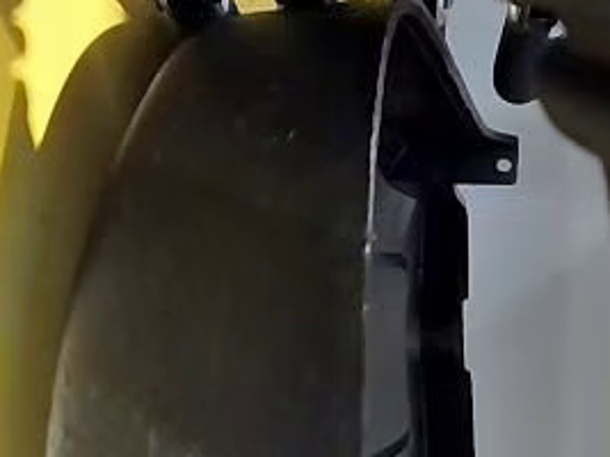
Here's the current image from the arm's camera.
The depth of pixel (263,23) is 137 millimetres.
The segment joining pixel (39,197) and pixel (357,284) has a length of 62 millimetres.
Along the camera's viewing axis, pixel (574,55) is 62 millimetres out.
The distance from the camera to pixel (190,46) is 138 millimetres.
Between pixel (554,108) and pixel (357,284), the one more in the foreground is pixel (554,108).
